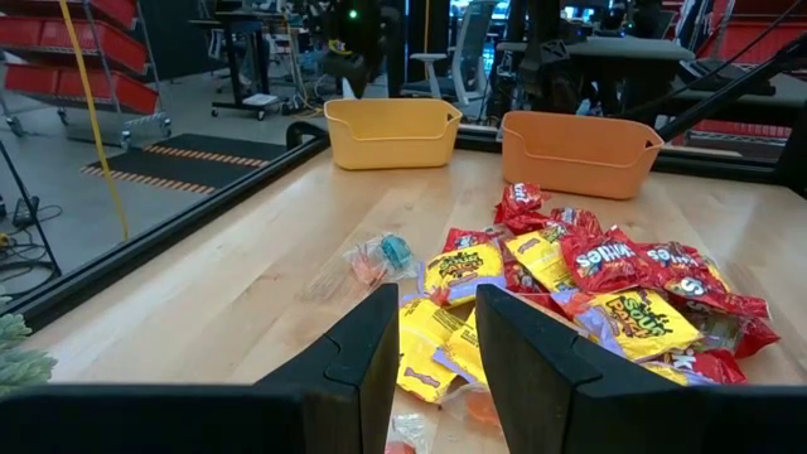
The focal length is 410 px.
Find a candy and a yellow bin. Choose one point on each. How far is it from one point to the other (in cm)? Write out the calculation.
Candy: pixel (426, 323), depth ≈ 29.8 cm
Yellow bin: pixel (391, 139), depth ≈ 59.1 cm
Gap in the image plane ≈ 20.3 cm
Depth gap = 59.1 - 29.8 = 29.3 cm
Total distance = √(gap in the image plane² + depth gap²) = √(20.3² + 29.3²) = 35.6 cm
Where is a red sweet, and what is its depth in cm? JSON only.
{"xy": [612, 266], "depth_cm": 31.1}
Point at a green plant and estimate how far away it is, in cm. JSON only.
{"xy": [27, 365], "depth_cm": 17.2}
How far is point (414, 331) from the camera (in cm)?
29.1
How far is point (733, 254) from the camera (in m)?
0.426
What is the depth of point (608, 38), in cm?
116.8
